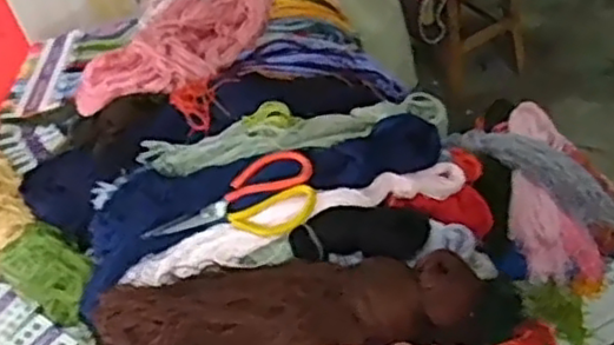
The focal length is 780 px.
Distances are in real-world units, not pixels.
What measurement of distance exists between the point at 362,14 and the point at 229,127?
0.916m

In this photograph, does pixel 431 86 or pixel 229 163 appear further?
pixel 431 86

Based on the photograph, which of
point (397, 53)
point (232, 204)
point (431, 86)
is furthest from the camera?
point (431, 86)

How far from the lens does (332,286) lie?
32.14 inches

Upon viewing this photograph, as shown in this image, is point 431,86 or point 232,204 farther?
point 431,86

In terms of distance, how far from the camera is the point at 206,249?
0.899m

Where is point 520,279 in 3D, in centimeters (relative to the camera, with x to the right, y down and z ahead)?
(44.8, 22.6, 159.0)

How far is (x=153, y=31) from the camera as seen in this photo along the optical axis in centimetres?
112.7

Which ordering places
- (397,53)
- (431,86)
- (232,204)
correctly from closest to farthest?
(232,204)
(397,53)
(431,86)

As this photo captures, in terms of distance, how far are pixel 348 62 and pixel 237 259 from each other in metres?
0.419

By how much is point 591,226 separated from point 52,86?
1.103 m

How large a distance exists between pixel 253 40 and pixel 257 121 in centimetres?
25.1

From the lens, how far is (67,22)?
1.414 m

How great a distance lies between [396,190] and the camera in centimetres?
91.3

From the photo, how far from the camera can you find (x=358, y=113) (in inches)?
38.99

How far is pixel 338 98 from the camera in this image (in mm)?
1088

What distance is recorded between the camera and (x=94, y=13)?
4.676 feet

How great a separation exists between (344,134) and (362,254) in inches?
6.26

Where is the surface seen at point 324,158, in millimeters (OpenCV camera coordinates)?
(22, -17, 905)

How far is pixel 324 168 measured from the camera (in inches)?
35.68

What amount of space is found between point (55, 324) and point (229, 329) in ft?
1.138

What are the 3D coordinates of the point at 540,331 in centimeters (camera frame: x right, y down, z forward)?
(27.1, 18.5, 87.8)
